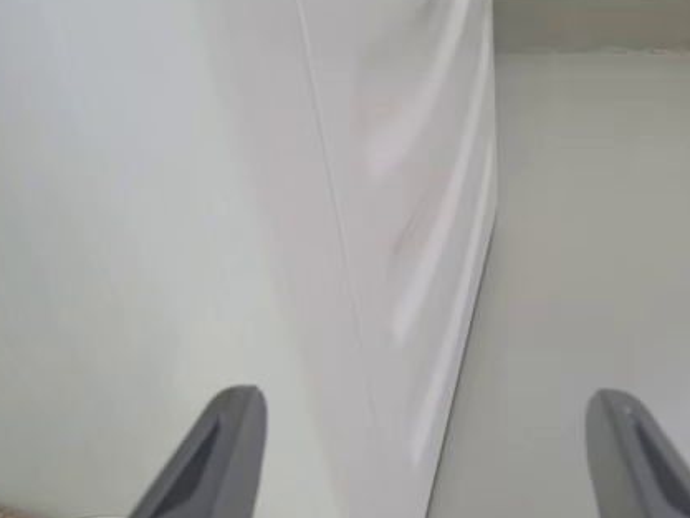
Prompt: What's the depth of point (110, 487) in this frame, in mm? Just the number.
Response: 362

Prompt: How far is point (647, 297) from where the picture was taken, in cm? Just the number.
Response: 64.3

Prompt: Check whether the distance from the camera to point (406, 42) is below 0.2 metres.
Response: No

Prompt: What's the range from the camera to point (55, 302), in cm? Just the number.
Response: 28.8

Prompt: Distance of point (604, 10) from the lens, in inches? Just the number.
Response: 38.2

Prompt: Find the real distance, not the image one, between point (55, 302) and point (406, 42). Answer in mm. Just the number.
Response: 194

